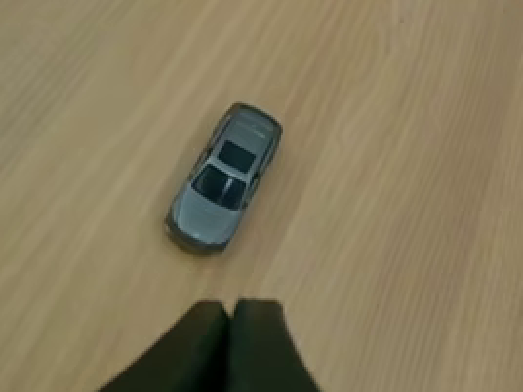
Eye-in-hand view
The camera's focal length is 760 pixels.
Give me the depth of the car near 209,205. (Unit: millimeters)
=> 292 millimeters
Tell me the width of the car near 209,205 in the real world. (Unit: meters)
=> 0.026 meters
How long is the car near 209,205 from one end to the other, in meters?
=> 0.065 meters
